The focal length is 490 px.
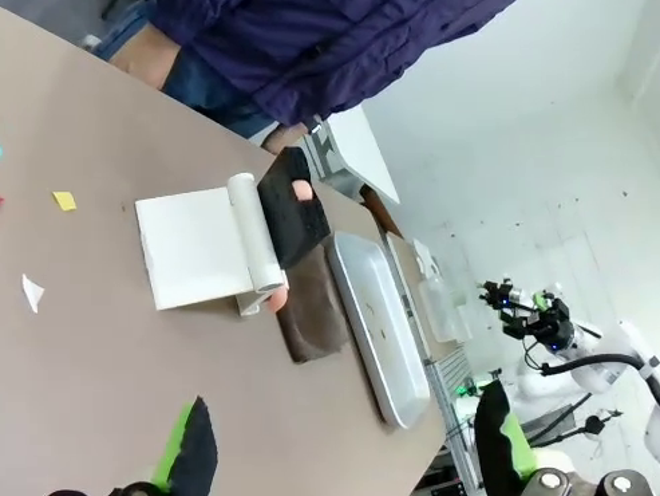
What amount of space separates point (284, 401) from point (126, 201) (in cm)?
26.9

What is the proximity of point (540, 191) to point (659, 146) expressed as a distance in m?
1.030

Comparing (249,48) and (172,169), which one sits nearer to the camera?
(172,169)

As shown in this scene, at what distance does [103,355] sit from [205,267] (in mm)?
123

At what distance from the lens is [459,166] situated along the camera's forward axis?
3.804 metres

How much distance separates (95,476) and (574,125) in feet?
12.884

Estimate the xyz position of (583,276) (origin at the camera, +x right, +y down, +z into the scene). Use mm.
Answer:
(1902, 214, 3320)

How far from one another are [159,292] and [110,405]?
11.4 cm

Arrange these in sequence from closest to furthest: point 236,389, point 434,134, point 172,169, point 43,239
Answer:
1. point 43,239
2. point 236,389
3. point 172,169
4. point 434,134

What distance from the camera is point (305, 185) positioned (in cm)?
39.5

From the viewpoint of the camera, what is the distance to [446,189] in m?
3.844

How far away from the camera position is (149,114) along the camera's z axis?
48.6cm

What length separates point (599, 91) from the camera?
10.842ft

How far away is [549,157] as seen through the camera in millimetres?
3497

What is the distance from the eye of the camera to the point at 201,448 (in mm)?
117

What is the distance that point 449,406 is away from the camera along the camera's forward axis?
77.04 inches

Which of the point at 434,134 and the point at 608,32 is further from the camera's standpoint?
the point at 434,134

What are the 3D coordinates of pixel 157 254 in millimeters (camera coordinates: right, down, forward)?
(-148, 5, 399)

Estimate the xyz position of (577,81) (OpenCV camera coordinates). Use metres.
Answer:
(1.832, -1.217, 3.124)

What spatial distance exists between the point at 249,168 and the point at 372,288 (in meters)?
0.411

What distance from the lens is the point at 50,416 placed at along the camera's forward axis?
252mm

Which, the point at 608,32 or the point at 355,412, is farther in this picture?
the point at 608,32

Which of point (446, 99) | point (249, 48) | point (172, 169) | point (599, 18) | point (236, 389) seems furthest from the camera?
point (446, 99)
